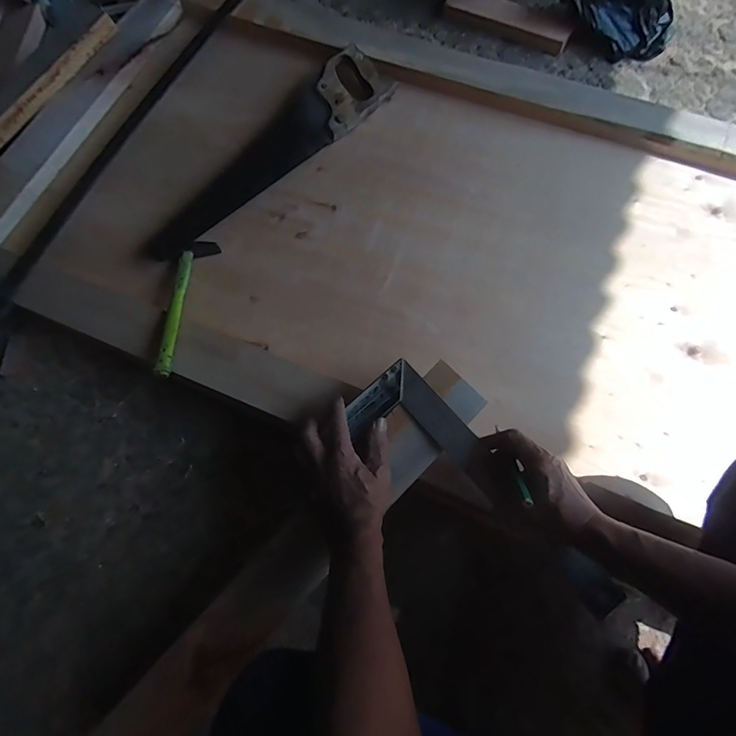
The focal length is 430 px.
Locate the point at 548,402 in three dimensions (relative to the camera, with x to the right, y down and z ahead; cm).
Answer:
(24.9, 4.7, 59.0)

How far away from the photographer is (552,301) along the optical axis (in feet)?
2.12

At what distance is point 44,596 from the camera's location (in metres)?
0.58

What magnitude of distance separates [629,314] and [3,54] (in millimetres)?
1301

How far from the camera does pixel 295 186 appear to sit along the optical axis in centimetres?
71.0

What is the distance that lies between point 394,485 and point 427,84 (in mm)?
694

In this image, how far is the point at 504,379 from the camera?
59.6 cm

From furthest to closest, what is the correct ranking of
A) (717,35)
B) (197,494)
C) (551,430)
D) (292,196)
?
1. (717,35)
2. (292,196)
3. (197,494)
4. (551,430)

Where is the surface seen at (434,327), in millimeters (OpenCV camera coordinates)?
(98, -60, 624)

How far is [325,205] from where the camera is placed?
0.70 metres

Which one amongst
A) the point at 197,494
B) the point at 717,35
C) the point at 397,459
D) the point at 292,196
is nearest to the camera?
the point at 397,459

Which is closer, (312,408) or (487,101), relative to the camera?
(312,408)

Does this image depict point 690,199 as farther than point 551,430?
Yes

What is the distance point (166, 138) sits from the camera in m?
0.73

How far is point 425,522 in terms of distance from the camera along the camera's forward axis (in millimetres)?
634

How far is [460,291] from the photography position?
0.64m

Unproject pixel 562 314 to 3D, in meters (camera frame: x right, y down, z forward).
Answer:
(0.290, -0.079, 0.637)

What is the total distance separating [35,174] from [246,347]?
493mm

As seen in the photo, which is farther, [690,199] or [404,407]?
[690,199]

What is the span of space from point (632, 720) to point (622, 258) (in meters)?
0.62

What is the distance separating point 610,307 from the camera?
637 millimetres

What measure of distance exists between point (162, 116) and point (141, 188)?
15.6 cm

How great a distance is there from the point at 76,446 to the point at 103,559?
6.95 inches
